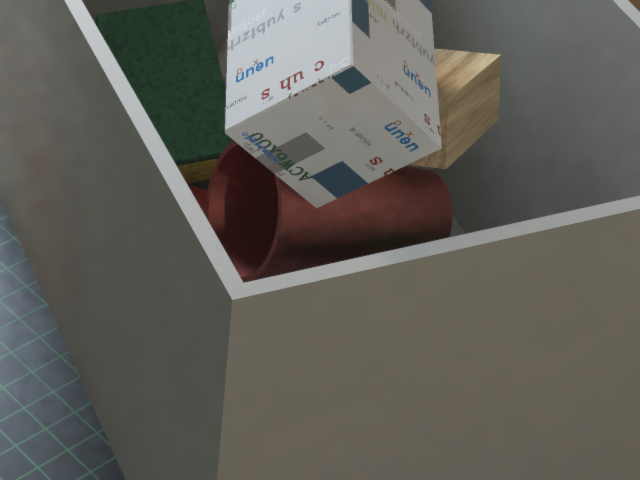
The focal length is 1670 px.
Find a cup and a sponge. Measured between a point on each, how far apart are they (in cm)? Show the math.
Cup: pixel (323, 228), depth ~ 77.4 cm
Sponge: pixel (174, 78), depth ~ 91.3 cm
Gap across the image ~ 11.6 cm
Depth gap = 91.3 - 77.4 = 13.9 cm
Total distance = sqrt(gap across the image**2 + depth gap**2) = sqrt(11.6**2 + 13.9**2) = 18.1 cm
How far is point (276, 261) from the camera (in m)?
0.768
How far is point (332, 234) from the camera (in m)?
0.779
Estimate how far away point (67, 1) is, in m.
0.760
